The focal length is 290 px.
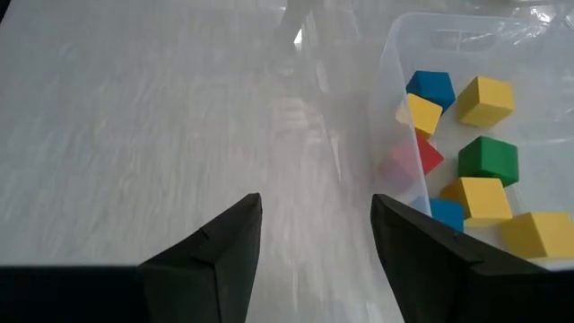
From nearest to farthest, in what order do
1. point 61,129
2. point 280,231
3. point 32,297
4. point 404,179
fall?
1. point 32,297
2. point 404,179
3. point 280,231
4. point 61,129

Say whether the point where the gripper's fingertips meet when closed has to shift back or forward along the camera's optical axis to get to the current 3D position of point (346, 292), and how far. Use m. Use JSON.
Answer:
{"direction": "forward", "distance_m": 0.094}

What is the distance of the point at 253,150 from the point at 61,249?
0.512 ft

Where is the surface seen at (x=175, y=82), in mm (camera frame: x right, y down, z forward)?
(-105, -76, 274)

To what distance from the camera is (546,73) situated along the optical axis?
0.308 m

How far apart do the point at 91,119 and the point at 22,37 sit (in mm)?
133

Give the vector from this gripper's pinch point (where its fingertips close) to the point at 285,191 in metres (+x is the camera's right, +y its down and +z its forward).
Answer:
(-0.011, 0.005, 0.124)

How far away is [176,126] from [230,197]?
0.273ft

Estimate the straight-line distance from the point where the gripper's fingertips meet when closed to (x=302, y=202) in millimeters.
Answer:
122

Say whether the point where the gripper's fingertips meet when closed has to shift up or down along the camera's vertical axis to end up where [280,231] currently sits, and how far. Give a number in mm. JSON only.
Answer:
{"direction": "down", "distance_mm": 34}

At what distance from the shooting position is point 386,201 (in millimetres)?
96

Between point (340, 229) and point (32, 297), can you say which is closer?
point (32, 297)

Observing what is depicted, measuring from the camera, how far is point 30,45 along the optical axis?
0.284 m

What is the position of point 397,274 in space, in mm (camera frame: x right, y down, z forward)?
(32, 33, 84)

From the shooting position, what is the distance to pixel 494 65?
0.867 ft

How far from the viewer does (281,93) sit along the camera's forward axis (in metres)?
0.276

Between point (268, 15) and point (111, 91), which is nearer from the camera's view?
point (111, 91)

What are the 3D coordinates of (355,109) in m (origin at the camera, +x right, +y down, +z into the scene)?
(0.065, -0.050, 0.273)

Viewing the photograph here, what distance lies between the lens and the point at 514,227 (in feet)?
0.690

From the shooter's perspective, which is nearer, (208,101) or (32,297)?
(32,297)

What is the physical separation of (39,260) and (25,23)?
250 mm

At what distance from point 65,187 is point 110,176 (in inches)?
1.34

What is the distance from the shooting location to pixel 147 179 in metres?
0.231

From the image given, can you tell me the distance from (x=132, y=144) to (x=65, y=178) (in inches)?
2.15

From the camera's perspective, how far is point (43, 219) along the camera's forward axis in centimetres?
21.2

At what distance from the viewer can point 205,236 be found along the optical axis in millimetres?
73

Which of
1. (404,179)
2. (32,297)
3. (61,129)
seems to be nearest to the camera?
(32,297)
